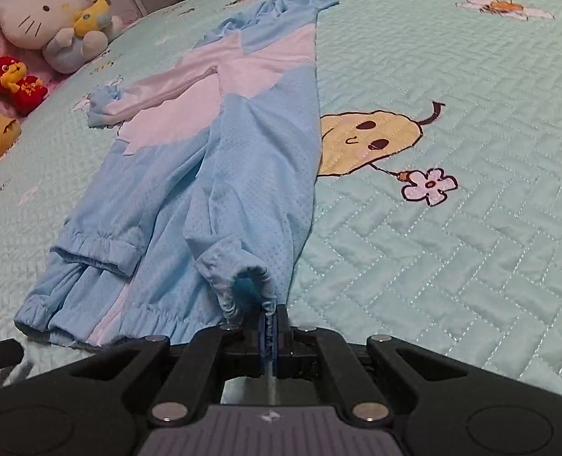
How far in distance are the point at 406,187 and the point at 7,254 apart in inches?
17.56

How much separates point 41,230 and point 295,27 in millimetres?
437

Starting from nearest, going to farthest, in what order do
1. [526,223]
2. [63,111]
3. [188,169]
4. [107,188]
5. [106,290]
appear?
[526,223]
[106,290]
[188,169]
[107,188]
[63,111]

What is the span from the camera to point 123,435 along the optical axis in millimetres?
47

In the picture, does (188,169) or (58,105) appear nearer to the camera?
(188,169)

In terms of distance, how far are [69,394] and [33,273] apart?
0.307 metres

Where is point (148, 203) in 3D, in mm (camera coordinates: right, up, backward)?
(-97, 18, -237)

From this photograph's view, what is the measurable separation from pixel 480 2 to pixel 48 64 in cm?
153.3

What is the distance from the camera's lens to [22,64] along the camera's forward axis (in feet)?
2.983

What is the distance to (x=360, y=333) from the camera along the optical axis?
145mm

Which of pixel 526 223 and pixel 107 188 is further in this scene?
pixel 107 188

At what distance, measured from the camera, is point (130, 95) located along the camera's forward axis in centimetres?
50.9

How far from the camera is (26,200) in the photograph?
0.410 metres

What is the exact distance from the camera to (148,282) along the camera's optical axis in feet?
0.637

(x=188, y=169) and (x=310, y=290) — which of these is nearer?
(x=310, y=290)

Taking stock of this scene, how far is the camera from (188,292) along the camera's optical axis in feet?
0.596

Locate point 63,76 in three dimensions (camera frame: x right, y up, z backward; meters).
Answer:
(-0.936, 0.662, -1.156)

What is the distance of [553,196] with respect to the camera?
15.3 cm

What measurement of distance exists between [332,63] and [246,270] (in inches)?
11.21

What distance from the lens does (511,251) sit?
0.144 m

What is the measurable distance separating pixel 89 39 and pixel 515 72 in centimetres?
143.0

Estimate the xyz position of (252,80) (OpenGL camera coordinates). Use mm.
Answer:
(-29, 153, -331)

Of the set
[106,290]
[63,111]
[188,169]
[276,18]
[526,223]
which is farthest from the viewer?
[63,111]
